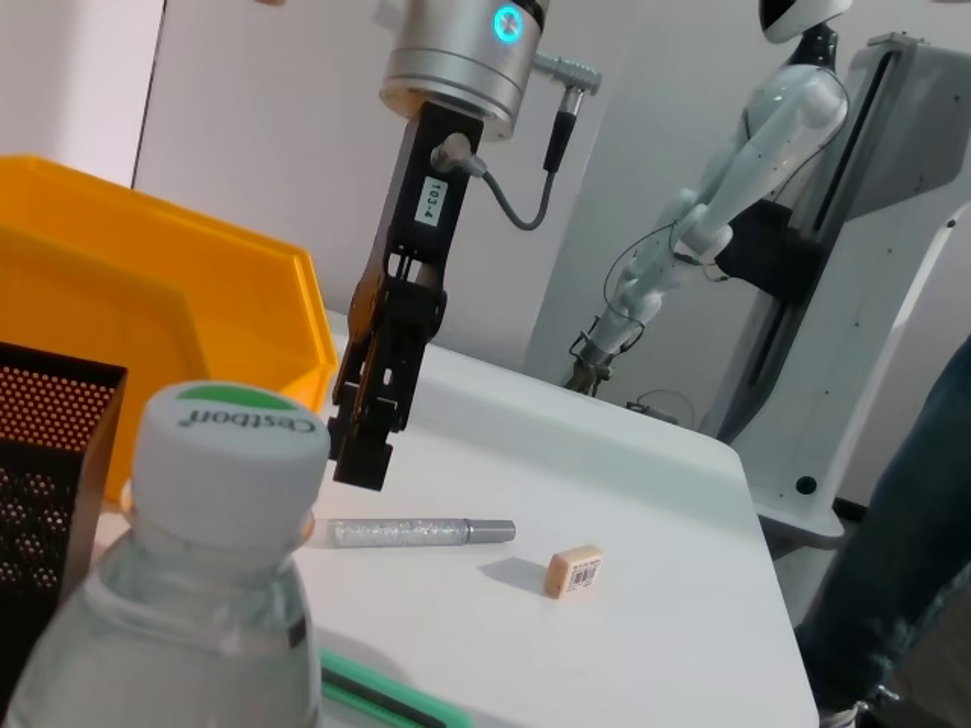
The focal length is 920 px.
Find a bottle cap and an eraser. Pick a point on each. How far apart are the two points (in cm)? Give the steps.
Bottle cap: at (228, 455), depth: about 14.6 cm
Eraser: at (574, 571), depth: about 48.3 cm
Gap across the image: about 12.9 cm
Depth gap = 48.3 - 14.6 = 33.7 cm
Distance = sqrt(gap across the image^2 + depth gap^2) = sqrt(12.9^2 + 33.7^2) = 36.1 cm
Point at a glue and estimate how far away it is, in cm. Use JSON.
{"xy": [419, 531], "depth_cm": 49.0}
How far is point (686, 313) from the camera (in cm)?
219.5
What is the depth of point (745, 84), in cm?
219.3
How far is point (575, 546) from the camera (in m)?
0.545
